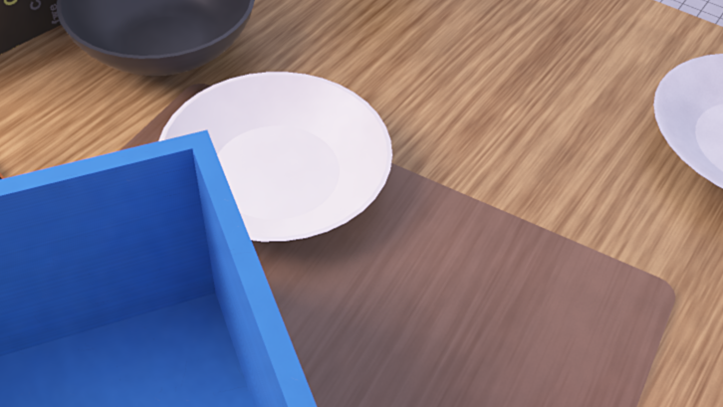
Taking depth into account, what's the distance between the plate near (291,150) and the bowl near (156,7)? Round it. 0.19 meters
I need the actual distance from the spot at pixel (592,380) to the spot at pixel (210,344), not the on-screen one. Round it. 0.20 meters
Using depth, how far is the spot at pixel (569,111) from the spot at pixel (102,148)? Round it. 0.32 meters
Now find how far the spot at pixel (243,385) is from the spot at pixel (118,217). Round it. 0.11 meters
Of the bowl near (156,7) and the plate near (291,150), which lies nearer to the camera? The plate
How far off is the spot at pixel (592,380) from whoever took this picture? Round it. 0.43 meters
